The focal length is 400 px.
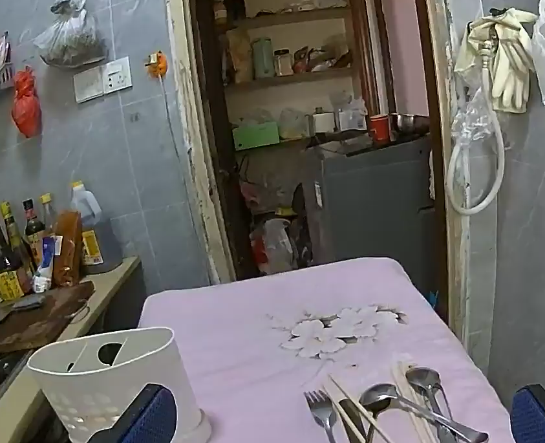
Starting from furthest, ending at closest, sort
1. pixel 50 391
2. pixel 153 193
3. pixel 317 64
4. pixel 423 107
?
1. pixel 317 64
2. pixel 423 107
3. pixel 153 193
4. pixel 50 391

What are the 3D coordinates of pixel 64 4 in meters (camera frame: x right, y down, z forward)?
(-0.570, -0.583, 0.832)

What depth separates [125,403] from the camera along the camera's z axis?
13.79 inches

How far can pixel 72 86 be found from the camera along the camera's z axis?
0.975 m

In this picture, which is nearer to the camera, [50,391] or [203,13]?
[50,391]

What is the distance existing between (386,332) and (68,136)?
979 mm

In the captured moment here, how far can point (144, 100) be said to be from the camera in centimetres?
100.0

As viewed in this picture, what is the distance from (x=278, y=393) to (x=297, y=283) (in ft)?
0.973

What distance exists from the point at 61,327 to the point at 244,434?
0.504 meters

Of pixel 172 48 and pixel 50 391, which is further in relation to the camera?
pixel 172 48

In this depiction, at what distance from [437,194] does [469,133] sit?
0.342 meters

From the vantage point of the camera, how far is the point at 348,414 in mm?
381

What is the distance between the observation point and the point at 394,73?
192.1 cm

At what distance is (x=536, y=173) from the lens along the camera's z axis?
820mm

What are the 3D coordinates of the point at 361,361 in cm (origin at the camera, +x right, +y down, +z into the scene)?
(10.9, 17.3, 46.4)

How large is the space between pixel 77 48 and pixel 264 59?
1480 mm

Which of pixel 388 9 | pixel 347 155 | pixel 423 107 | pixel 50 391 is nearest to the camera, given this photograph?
pixel 50 391

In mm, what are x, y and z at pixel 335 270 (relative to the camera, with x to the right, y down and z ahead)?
(119, 91, 740)

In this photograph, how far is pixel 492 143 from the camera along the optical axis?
918 millimetres

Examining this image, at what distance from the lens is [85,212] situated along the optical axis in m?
0.987

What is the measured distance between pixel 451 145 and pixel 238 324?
792 millimetres

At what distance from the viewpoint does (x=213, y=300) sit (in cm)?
71.1

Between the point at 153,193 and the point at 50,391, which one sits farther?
the point at 153,193
